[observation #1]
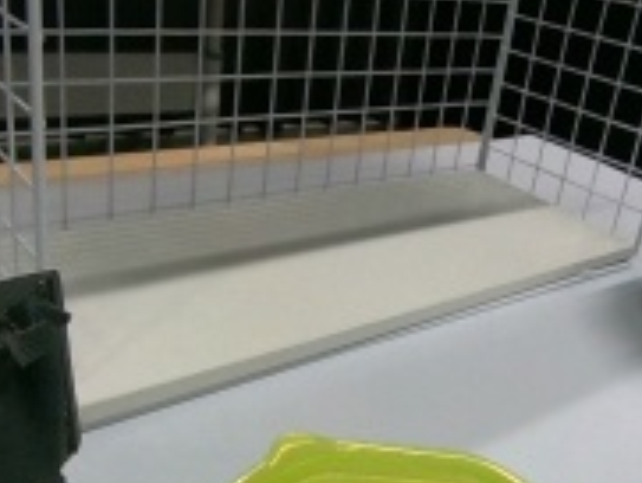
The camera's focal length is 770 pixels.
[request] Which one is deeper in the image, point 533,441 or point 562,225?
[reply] point 562,225
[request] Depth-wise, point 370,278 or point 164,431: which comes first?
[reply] point 164,431
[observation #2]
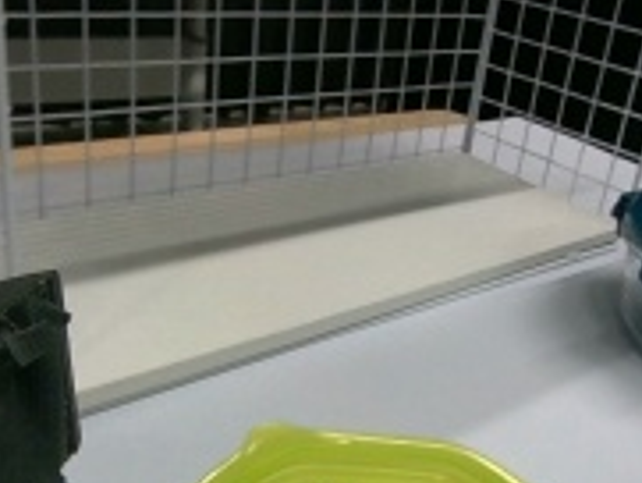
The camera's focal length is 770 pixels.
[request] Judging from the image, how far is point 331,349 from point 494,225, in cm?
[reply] 18
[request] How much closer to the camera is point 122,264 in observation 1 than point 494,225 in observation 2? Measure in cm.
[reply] 9
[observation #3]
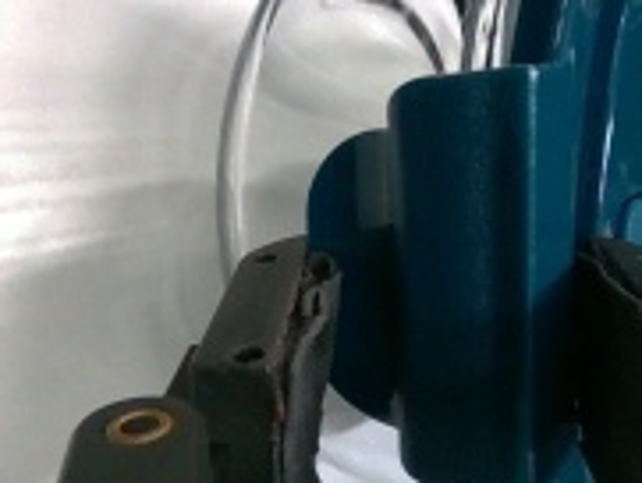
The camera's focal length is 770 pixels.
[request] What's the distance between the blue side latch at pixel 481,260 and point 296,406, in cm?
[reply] 3
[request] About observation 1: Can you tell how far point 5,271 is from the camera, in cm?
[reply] 37
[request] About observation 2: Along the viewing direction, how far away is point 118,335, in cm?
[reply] 33
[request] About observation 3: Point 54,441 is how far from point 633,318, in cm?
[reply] 30
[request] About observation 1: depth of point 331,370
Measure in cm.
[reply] 35
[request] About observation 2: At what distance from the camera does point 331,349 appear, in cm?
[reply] 36
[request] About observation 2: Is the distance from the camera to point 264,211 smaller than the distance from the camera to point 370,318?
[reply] nope
